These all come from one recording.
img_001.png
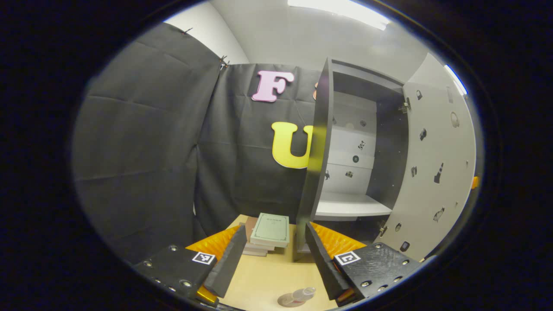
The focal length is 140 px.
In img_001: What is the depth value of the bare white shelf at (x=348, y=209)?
Approximately 0.444 m
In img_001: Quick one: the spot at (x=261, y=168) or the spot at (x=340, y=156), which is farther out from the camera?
The spot at (x=261, y=168)
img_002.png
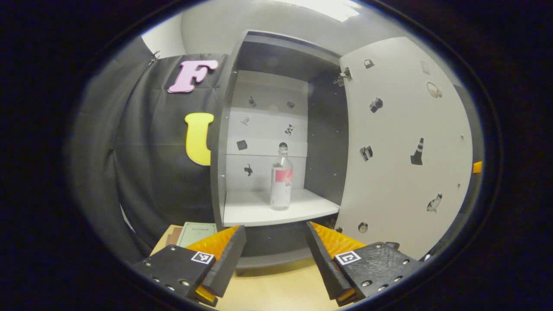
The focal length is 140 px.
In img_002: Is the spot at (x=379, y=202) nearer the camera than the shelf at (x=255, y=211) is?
Yes
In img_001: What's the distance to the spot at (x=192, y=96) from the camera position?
Approximately 0.721 m
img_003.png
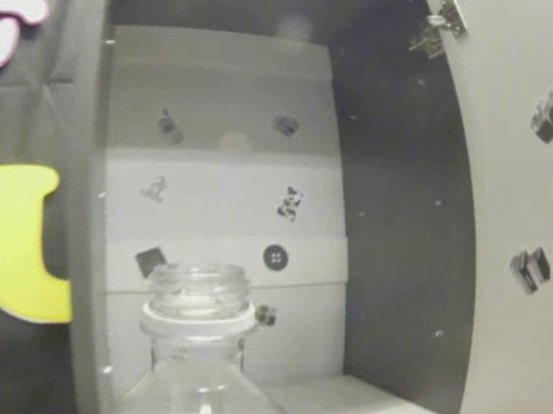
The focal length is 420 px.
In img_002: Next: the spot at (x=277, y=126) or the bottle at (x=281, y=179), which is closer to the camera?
The bottle at (x=281, y=179)
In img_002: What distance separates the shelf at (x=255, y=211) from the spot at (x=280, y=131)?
Approximately 0.392 m
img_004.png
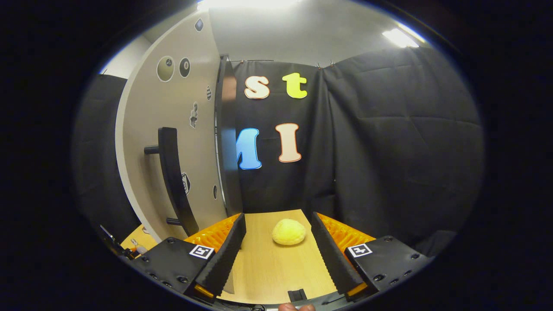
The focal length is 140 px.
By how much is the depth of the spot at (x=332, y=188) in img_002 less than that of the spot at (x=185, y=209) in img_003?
0.108 m
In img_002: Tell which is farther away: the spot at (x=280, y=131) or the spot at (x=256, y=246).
The spot at (x=280, y=131)
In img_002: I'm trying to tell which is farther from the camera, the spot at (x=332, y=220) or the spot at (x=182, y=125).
The spot at (x=182, y=125)
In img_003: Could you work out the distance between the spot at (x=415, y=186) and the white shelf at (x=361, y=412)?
Approximately 0.323 m
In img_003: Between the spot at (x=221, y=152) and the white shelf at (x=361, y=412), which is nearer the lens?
The white shelf at (x=361, y=412)
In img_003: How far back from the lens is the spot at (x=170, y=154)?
Approximately 0.561 m
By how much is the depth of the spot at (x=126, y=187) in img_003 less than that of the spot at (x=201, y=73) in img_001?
0.200 m
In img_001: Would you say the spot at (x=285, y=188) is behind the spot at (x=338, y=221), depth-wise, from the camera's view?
Yes
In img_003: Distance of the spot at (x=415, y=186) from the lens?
Approximately 0.492 m
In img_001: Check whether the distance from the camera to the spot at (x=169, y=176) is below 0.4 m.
No
